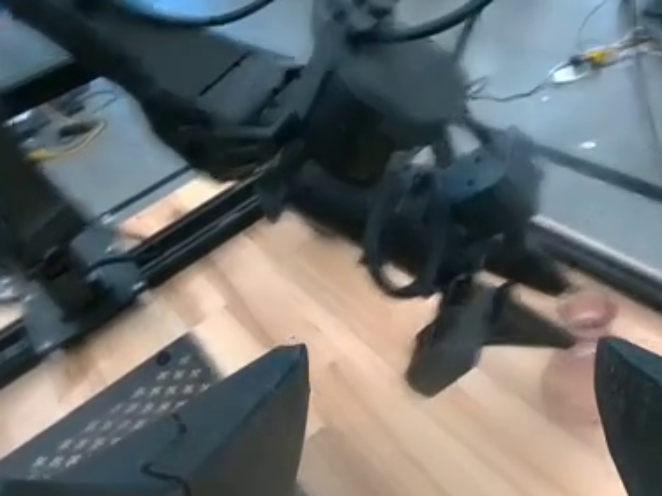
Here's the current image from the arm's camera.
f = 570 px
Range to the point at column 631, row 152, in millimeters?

Approximately 1922 millimeters.

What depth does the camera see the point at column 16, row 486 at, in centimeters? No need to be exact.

About 4 centimeters.

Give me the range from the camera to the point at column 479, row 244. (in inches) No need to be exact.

About 13 inches from the camera.

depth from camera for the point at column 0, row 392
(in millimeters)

It's roughly 638 millimeters from the lens.

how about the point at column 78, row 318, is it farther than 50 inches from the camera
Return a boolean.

false

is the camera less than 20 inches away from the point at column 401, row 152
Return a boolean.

true

